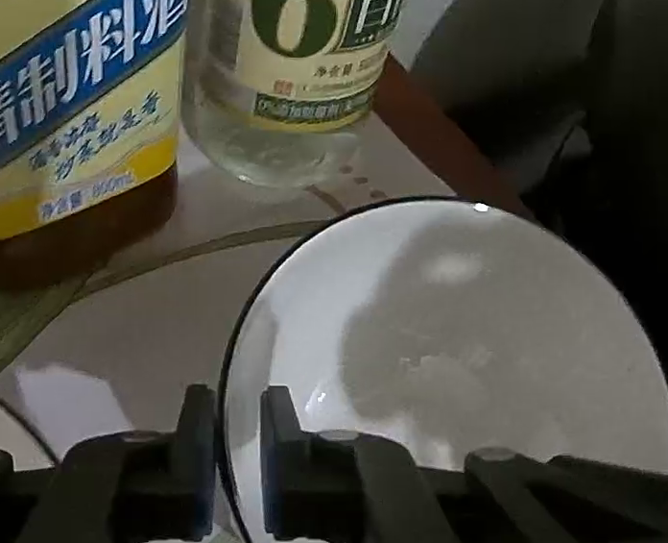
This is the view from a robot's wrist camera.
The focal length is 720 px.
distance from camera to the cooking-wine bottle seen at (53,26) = 15 cm
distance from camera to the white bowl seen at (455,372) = 20 cm
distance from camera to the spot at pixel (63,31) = 15 cm
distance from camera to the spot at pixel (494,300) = 20 cm
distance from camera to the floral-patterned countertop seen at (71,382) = 20 cm
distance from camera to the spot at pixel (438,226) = 19 cm
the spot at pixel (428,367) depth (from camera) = 20 cm
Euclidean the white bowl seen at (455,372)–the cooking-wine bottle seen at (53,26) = 14 cm
